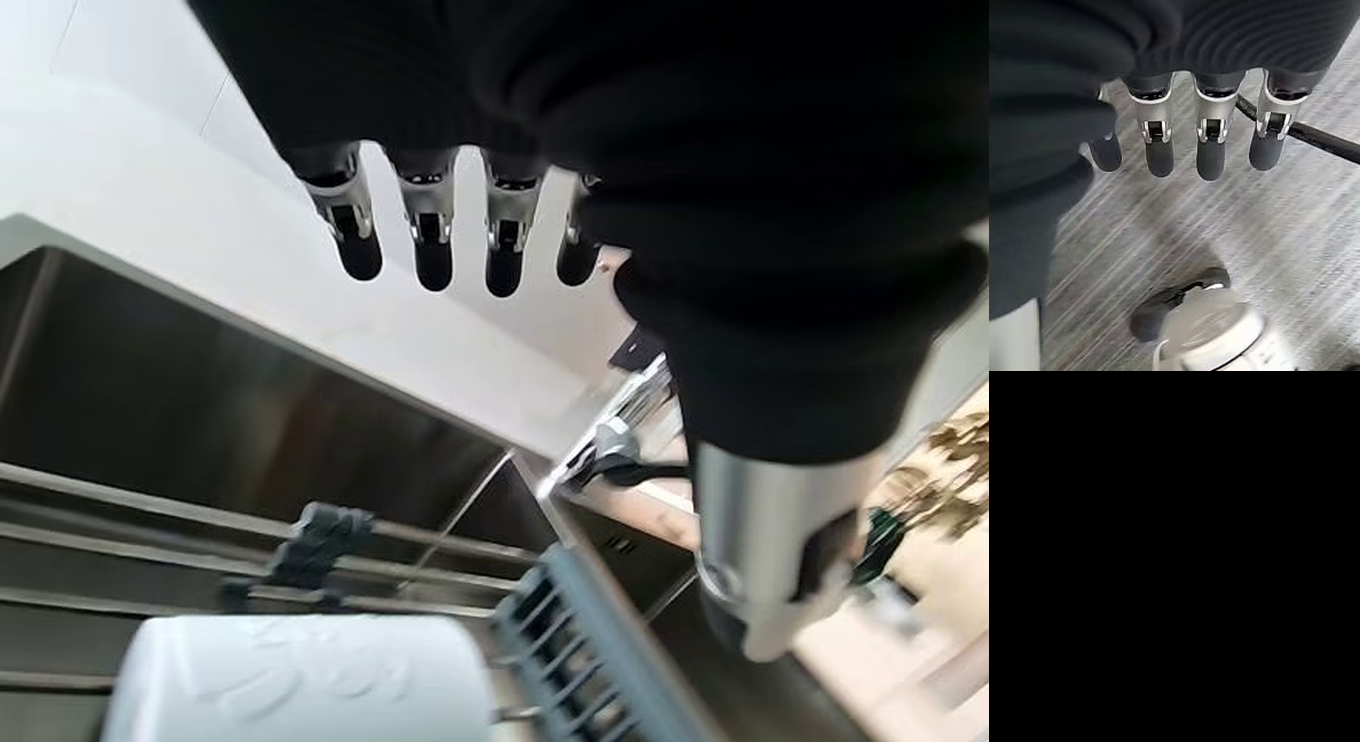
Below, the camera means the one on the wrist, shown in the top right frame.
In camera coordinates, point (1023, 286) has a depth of 2.4 in.
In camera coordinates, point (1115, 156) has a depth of 7.7 in.
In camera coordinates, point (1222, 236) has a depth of 22.4 in.
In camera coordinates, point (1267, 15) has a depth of 3.1 in.
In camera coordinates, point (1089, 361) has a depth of 22.5 in.
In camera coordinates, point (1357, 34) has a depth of 23.0 in.
